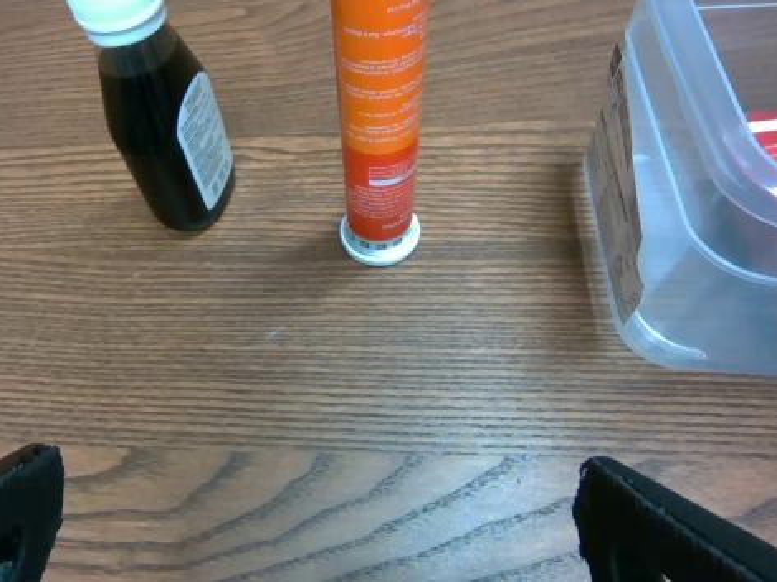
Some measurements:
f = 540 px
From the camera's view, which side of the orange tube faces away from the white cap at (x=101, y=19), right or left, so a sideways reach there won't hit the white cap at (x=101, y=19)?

Right.

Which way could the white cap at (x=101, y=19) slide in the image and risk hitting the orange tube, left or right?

Right.

